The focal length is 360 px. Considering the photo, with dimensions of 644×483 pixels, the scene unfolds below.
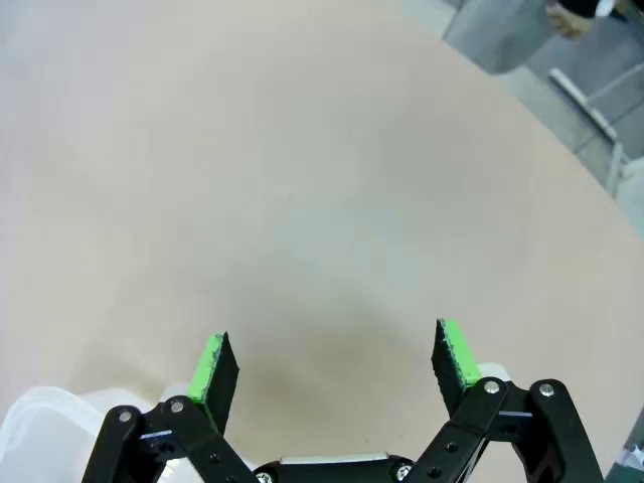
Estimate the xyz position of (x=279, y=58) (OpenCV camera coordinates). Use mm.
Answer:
(-34, -149, 259)

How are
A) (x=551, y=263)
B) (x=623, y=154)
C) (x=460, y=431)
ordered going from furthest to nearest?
1. (x=623, y=154)
2. (x=551, y=263)
3. (x=460, y=431)

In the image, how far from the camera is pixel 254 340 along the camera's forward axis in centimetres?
23.5

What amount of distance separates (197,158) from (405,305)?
0.588ft

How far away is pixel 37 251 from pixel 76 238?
39mm

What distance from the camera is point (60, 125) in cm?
22.9

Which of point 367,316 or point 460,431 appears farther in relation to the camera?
point 367,316

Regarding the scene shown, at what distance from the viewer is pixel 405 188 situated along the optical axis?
26.0 cm

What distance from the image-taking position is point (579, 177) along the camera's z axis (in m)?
0.29

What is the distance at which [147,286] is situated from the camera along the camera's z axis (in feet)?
0.75

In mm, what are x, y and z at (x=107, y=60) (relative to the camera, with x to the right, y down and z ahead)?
(-180, -158, 240)

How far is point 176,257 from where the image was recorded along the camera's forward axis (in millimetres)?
233

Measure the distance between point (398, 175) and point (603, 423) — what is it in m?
0.34

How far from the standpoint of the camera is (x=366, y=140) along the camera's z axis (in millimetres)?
260

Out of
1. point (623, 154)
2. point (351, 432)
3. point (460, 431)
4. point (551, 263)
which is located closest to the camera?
point (460, 431)

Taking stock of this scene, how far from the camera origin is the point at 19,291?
0.21m

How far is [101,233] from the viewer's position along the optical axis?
0.23 m

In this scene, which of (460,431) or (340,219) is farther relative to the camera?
(340,219)

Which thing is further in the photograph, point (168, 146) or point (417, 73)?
point (417, 73)

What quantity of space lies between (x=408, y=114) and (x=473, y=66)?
0.309ft

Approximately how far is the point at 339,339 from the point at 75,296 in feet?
0.63

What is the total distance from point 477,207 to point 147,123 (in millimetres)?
260

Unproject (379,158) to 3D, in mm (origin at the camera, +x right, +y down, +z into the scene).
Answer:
(42, -66, 260)
